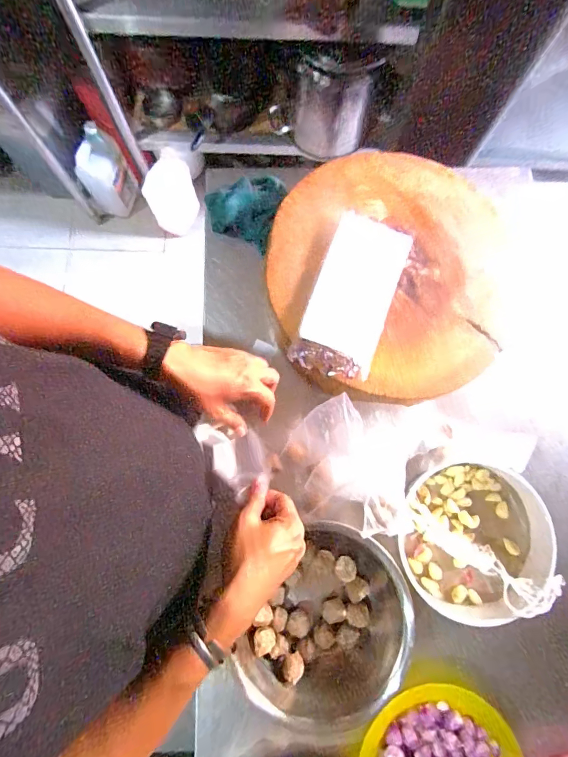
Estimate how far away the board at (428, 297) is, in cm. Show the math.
Opposite edges: (389, 152), (389, 402)
Real size: about 38.4 cm
Size in pixels = 402 - 152 = 250 px
Focal length: about 380 px
Distance from the camera = focal length * real size / size in pixels = 380 * 38.4 / 250 = 58.4 cm
